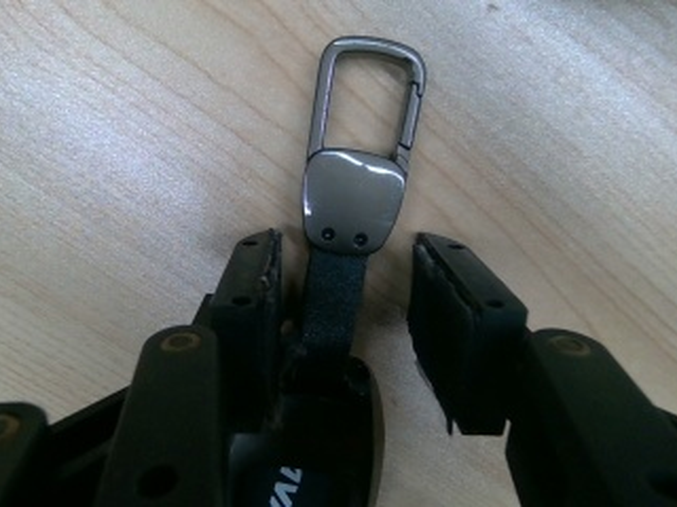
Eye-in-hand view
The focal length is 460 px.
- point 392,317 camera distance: 113 mm
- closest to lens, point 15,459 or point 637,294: Point 15,459
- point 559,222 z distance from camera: 108 mm
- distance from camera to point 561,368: 63 mm
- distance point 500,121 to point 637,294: 56 mm
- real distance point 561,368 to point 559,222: 55 mm
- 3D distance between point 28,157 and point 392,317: 90 mm
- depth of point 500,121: 101 mm
